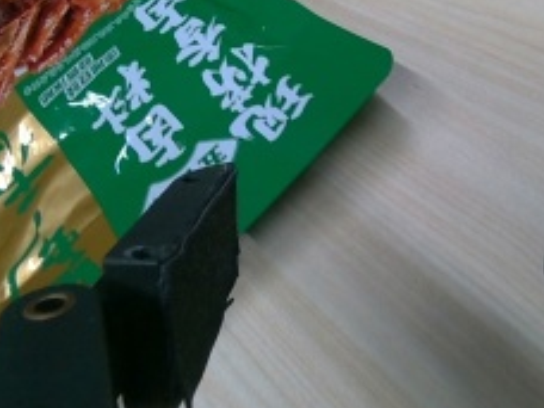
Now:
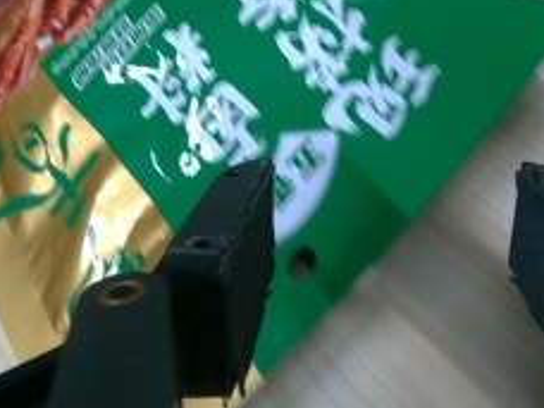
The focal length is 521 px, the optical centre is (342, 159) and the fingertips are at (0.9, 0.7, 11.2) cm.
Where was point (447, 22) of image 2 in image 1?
[323, 64]
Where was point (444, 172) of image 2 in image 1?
[305, 166]
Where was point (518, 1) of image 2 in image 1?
[380, 54]
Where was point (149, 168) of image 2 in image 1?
[91, 167]
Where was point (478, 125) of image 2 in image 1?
[330, 131]
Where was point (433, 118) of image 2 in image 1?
[302, 127]
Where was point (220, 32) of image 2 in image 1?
[161, 67]
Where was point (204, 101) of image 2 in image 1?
[142, 117]
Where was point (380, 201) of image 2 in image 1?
[258, 187]
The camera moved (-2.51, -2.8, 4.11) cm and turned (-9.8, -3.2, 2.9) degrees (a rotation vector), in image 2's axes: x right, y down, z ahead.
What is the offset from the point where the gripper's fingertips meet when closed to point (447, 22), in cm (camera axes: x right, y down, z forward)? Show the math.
Match in image 1: (323, 64)
Lens distortion: small
With the camera's turn undone = (323, 64) rotated by (9.8, 3.2, -2.9) degrees = (345, -31)
Disparity in x = 345 - 447 = -102 px
Pixels from centre = 345 - 342 = 3 px
Depth = (focal length * move right - pixels from centre * move ahead) / disparity = (521 * (-2.51) - 3 * 4.11) / (-102) = (-1307.71 - 12.33) / (-102) = -1320.04 / (-102) = 12.9 cm
Right of the camera = (x - centre x) * depth / focal length = (447 - 342) * 12.9 / 521 = 2.6 cm
Down from the camera = (y - centre y) * depth / focal length = (22 - 159) * 12.9 / 521 = -3.4 cm
Offset = (right, down, depth) - fingertips = (2.6, -3.4, 12.9) - (0.9, 0.7, 11.2) = (1.7, -4.1, 1.7) cm
If I closed now, would that point be between the fingertips? no
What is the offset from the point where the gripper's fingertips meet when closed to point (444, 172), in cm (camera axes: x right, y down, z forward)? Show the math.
Match in image 1: (305, 166)
Lens distortion: small
With the camera's turn undone = (305, 166) rotated by (9.8, 3.2, -2.9) degrees = (332, 77)
Disparity in x = 332 - 444 = -112 px
Pixels from centre = 332 - 342 = -10 px
Depth = (focal length * move right - pixels from centre * move ahead) / disparity = (521 * (-2.51) - (-10) * 4.11) / (-112) = (-1307.71 - (-41.1)) / (-112) = -1266.61 / (-112) = 11.3 cm
Right of the camera = (x - centre x) * depth / focal length = (444 - 342) * 11.3 / 521 = 2.2 cm
Down from the camera = (y - centre y) * depth / focal length = (172 - 159) * 11.3 / 521 = 0.3 cm
Offset = (right, down, depth) - fingertips = (2.2, 0.3, 11.3) - (0.9, 0.7, 11.2) = (1.3, -0.4, 0.1) cm
If I closed now, would that point be between the fingertips? yes
